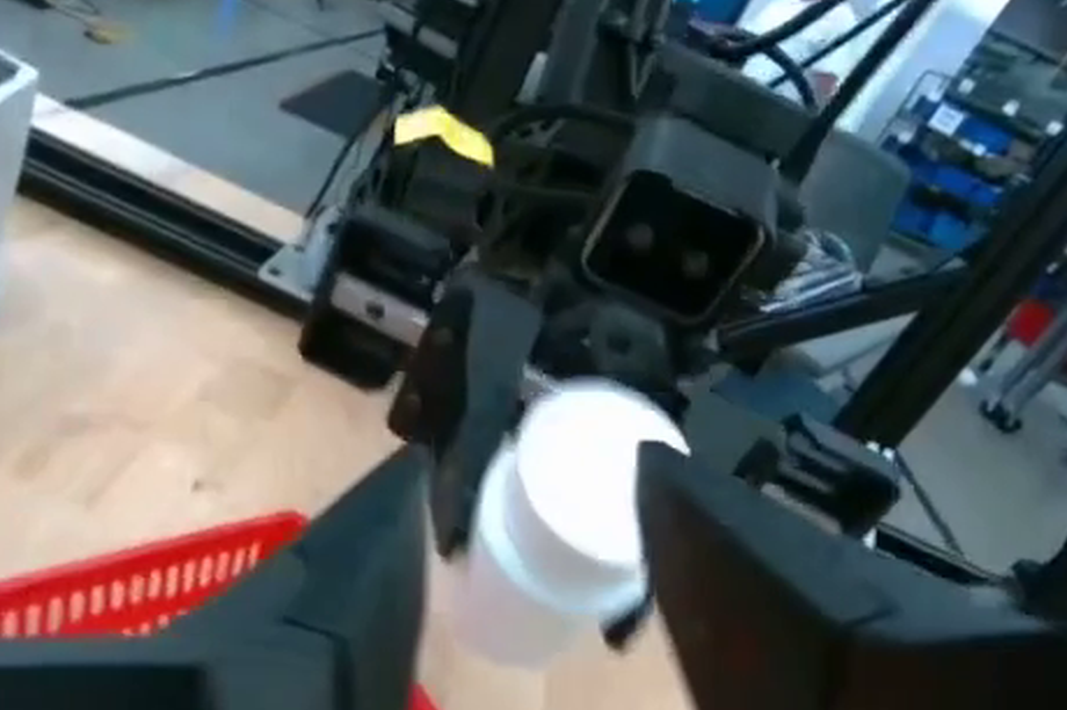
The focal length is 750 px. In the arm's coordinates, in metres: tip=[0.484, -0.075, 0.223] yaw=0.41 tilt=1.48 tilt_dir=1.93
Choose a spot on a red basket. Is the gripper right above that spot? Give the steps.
Red basket: at (107, 595)
Spot straight below the gripper: below the picture
Error right in the picture ≈ -0.066 m
Error up in the picture ≈ 0.112 m
Picture right, in the arm's axes = (cos(yaw), sin(yaw)) = (cos(0.41), sin(0.41)) = (0.917, 0.399)
Picture up, in the arm's axes = (-sin(yaw), cos(yaw)) = (-0.399, 0.917)
Move = error right × picture right + error up × picture up = -0.066 × (0.917, 0.399) + 0.112 × (-0.399, 0.917) = (-0.105, 0.076) m
Target = tip + move = (0.484, -0.075) + (-0.105, 0.076) = (0.379, 0.001) m
Distance to move = √((-0.105)² + 0.076²) = 0.130 m
Lined up (within 0.02 m)? 0.130 ≥ 0.02, so no
